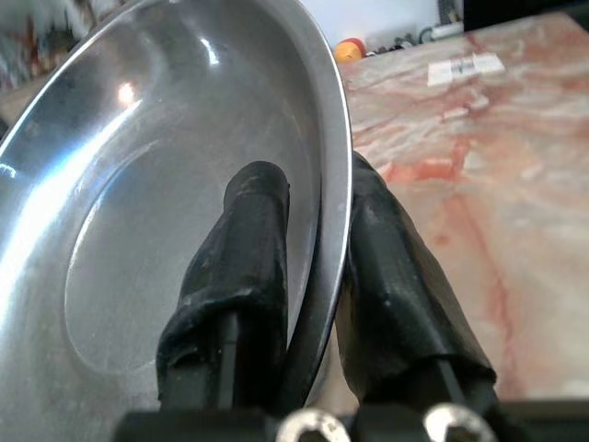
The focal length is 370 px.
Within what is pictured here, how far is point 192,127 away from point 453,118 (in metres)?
0.353

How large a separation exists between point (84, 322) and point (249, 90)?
0.369ft

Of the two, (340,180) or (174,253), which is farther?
(174,253)

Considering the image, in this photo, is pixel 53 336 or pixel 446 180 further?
pixel 446 180

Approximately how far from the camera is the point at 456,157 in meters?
0.347

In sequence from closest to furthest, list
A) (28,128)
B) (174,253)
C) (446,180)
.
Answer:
1. (174,253)
2. (28,128)
3. (446,180)

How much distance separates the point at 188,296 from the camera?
0.063 m

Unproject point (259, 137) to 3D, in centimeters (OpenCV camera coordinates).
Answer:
(-1.1, -2.6, 12.6)

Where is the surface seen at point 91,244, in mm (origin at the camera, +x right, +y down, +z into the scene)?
(-92, 13, 169)

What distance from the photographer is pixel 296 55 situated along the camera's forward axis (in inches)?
3.86

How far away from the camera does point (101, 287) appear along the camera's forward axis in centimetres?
15.1

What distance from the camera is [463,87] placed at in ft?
1.601

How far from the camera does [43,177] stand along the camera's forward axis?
0.185 metres

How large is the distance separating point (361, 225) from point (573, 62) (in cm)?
53.7

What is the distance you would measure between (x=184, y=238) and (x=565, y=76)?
0.481 m

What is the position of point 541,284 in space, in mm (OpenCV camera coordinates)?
(139, 39, 207)

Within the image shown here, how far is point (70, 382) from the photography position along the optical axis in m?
0.138

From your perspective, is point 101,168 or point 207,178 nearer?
point 207,178

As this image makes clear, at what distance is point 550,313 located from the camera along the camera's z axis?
192mm

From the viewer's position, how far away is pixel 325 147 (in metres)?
0.075

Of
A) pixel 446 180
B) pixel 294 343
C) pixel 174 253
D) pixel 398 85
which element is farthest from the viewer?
pixel 398 85

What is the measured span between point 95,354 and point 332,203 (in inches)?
4.73

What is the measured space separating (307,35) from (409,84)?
532 mm
